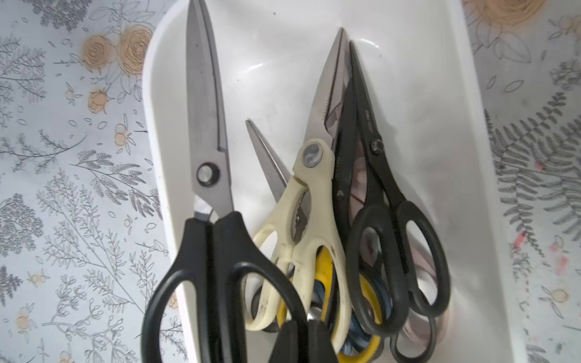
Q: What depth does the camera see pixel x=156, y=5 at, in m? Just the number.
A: 0.221
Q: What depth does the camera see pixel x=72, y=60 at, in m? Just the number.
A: 0.239
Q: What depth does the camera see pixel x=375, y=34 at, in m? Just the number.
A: 0.181
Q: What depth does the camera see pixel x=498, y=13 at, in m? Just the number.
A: 0.165
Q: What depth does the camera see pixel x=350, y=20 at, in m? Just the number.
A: 0.183
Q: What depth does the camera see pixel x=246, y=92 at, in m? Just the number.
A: 0.202
